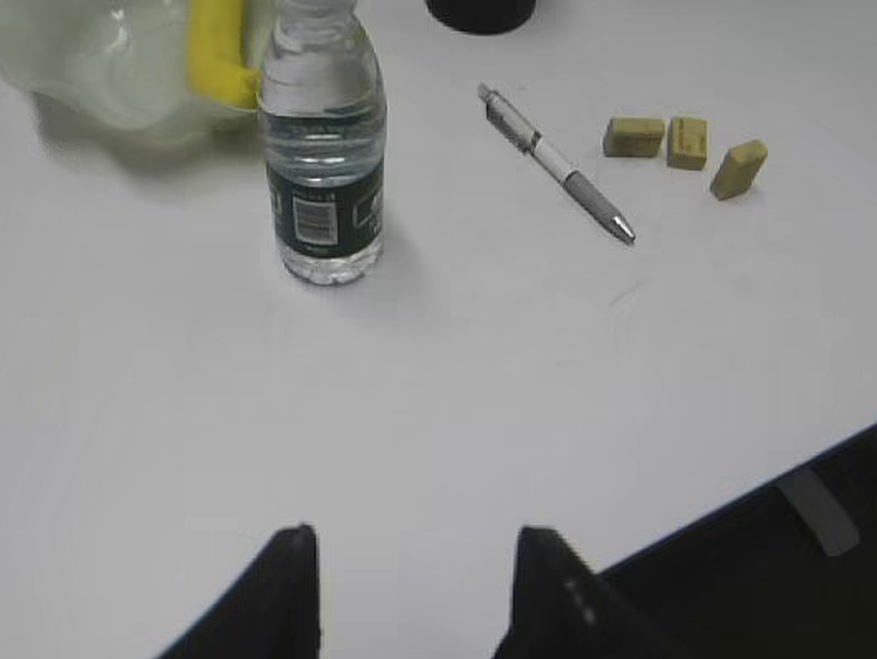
by how far is the bottle located at 321,100 above or below the gripper axis in the wrist cam image -> Up: 5.7 cm
Given the gripper's current pointing direction, how far ahead of the fingertips is the bottle located at 321,100? -> Around 26.0 cm
Sideways move to line up with the bottle located at 321,100, please. -> Left: 3.6 cm
